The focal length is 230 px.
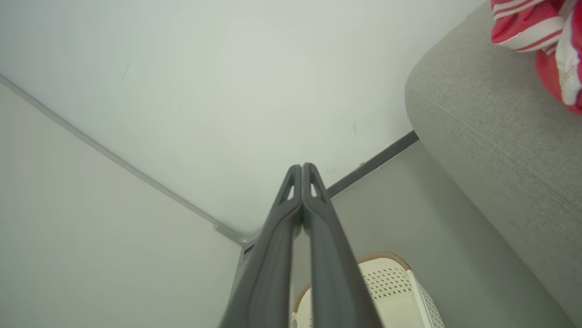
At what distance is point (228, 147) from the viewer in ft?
2.862

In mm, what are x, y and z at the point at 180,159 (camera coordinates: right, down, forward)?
(-451, -18, 912)

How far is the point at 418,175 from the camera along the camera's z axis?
720 mm

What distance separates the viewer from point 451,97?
320mm

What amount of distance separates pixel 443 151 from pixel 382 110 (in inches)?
17.15

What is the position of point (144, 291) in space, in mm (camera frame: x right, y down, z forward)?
(-474, 412, 710)

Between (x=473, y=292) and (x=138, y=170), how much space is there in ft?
3.819

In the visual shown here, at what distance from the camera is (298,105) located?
0.767 m

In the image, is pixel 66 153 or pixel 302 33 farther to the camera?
pixel 66 153

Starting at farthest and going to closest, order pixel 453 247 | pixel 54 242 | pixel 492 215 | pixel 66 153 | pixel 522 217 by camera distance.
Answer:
pixel 66 153
pixel 54 242
pixel 453 247
pixel 492 215
pixel 522 217

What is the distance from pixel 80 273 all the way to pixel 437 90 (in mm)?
984

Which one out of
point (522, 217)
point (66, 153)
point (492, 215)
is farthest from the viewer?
point (66, 153)

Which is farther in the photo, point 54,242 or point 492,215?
point 54,242

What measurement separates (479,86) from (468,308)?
16.79 inches

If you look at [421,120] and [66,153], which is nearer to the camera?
[421,120]

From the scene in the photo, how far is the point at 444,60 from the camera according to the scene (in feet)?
1.214

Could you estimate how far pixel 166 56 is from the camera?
0.691 metres

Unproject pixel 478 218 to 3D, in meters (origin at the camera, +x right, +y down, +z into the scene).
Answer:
(0.439, 0.128, 0.518)

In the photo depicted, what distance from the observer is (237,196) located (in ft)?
3.309

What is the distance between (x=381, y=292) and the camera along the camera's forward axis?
0.531m

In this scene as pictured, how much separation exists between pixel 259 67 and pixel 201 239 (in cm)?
74.8

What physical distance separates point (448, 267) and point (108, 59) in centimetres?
111.5

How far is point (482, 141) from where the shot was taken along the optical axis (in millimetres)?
258
